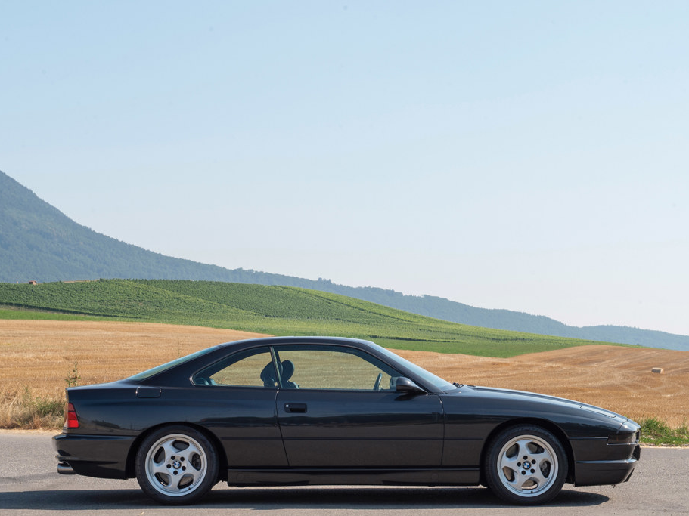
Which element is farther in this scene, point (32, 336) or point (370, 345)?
point (32, 336)

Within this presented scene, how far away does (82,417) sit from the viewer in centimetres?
752

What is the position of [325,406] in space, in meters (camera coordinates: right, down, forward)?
(-0.16, 1.23, 7.39)

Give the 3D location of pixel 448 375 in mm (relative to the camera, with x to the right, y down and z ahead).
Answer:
(4193, 4714, 36043)

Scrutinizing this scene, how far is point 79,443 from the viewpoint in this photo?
24.5ft

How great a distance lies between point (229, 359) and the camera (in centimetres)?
770

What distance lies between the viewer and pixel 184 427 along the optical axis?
7.42m

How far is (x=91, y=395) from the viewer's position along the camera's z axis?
7.58m

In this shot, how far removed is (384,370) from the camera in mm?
7601

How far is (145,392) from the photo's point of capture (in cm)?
752

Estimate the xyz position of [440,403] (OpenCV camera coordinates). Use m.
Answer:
(0.79, 1.20, 7.41)

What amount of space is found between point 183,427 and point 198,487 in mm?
500

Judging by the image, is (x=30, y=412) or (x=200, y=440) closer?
(x=200, y=440)

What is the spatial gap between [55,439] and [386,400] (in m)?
2.82

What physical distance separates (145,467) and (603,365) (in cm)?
4504

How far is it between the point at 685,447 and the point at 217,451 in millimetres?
7145

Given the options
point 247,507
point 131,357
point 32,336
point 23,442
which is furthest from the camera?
point 32,336

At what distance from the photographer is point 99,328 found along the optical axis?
59010 mm

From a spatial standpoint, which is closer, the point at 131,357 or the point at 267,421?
the point at 267,421

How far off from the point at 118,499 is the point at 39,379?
805 inches

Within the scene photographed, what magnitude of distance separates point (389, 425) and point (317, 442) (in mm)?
609

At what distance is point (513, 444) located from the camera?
7.39 metres

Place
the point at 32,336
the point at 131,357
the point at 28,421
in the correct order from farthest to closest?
the point at 32,336, the point at 131,357, the point at 28,421
